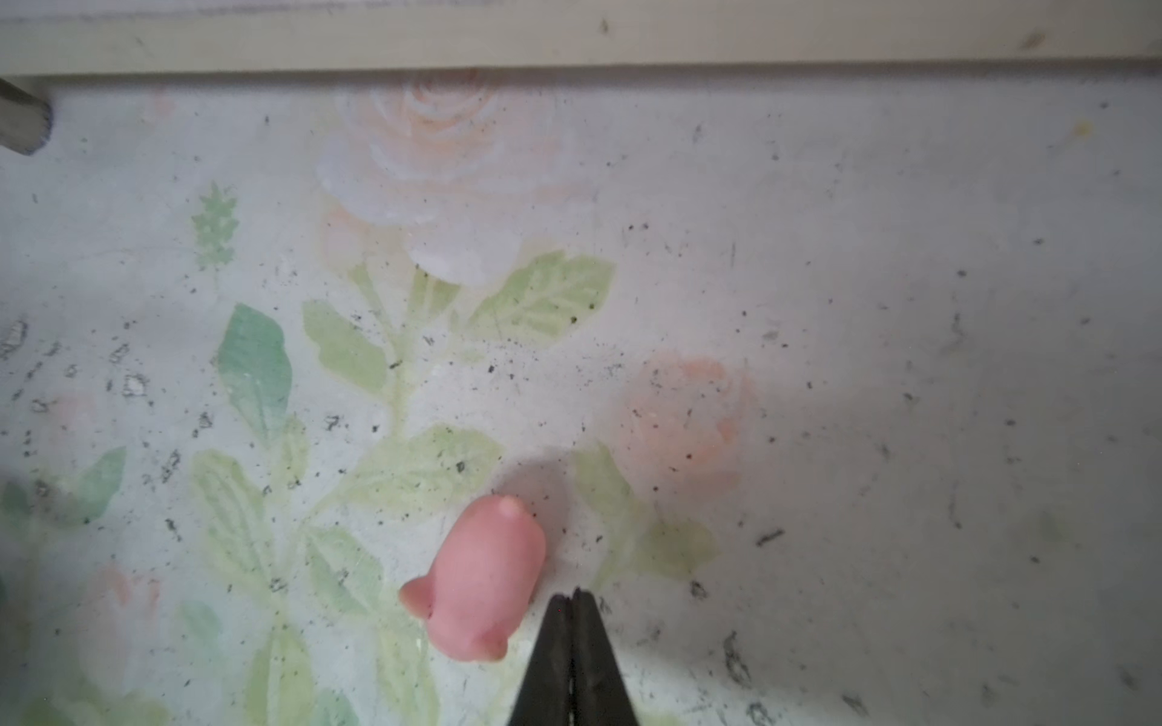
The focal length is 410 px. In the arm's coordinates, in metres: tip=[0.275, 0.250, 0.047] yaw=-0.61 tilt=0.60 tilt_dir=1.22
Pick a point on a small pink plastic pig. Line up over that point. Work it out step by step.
Small pink plastic pig: at (474, 591)
Where the gripper would land: (586, 563)
Error right in the picture: about -0.028 m
Error up in the picture: about -0.001 m
Picture right, in the arm's axes = (cos(yaw), sin(yaw)) = (cos(-0.61), sin(-0.61)) = (0.820, -0.573)
Picture up, in the arm's axes = (-sin(yaw), cos(yaw)) = (0.573, 0.820)
Move = error right * picture right + error up * picture up = -0.028 * (0.820, -0.573) + (-0.001) * (0.573, 0.820) = (-0.024, 0.015) m
New position = tip + move = (0.275, 0.250) + (-0.024, 0.015) = (0.251, 0.265) m
Length of the move = sqrt((-0.024)^2 + 0.015^2) = 0.028 m
Lined up before moving (within 0.02 m)? 0.028 >= 0.02, so no
